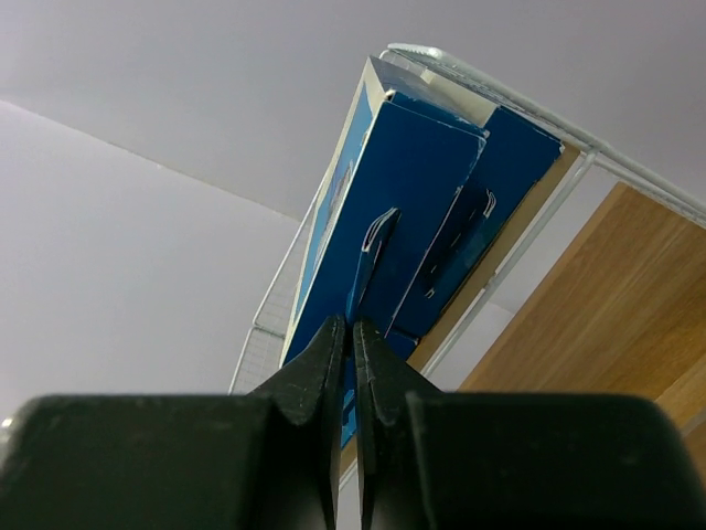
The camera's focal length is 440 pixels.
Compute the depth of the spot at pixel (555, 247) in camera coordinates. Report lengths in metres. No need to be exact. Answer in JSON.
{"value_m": 0.63}
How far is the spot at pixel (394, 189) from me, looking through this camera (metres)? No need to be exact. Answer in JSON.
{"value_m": 0.14}
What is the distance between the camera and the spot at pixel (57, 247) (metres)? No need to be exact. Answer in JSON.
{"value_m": 0.57}
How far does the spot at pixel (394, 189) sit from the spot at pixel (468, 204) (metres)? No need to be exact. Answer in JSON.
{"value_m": 0.06}
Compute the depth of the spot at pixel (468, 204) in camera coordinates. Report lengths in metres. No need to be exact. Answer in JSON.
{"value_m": 0.19}
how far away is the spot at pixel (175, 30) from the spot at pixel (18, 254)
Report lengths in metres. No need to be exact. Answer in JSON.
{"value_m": 0.35}
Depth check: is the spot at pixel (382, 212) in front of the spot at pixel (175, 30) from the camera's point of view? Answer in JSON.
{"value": true}
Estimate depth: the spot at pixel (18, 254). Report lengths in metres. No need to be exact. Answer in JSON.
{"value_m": 0.55}
